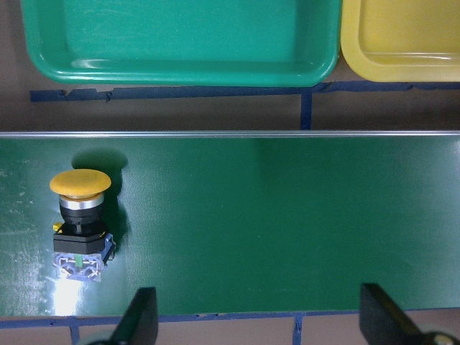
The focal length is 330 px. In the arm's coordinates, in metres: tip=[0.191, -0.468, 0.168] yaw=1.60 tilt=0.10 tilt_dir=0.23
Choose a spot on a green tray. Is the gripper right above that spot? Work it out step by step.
Green tray: at (198, 42)
Spot straight below the gripper: (244, 222)
Error right in the picture: about -0.034 m
Error up in the picture: about 0.145 m
Picture right, in the arm's axes = (cos(yaw), sin(yaw)) = (cos(1.60), sin(1.60)) = (-0.029, 1.000)
Picture up, in the arm's axes = (-sin(yaw), cos(yaw)) = (-1.000, -0.029)
Move = error right * picture right + error up * picture up = -0.034 * (-0.029, 1.000) + 0.145 * (-1.000, -0.029) = (-0.144, -0.038) m
Goal = tip + move = (0.191, -0.468) + (-0.144, -0.038) = (0.047, -0.506) m
Distance to move = sqrt((-0.144)^2 + (-0.038)^2) = 0.149 m
Lined up (within 0.02 m)? 0.149 >= 0.02, so no
